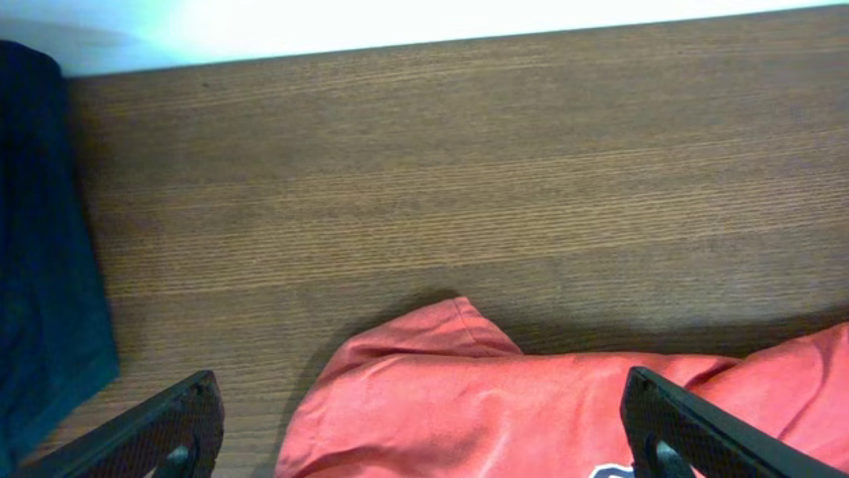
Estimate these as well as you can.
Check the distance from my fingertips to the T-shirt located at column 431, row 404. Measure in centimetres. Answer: I'd put it at 13.0 centimetres.
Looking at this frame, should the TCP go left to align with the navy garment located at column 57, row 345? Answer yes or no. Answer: yes
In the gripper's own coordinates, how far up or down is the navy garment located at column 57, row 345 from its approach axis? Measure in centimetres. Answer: Go 7.6 centimetres down.
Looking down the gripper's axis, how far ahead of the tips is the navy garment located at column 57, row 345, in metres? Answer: Roughly 0.104 metres ahead of the tips.
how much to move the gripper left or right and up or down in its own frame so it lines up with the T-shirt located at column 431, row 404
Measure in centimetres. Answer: It's 0.3 centimetres right and 9.7 centimetres down in the gripper's frame.
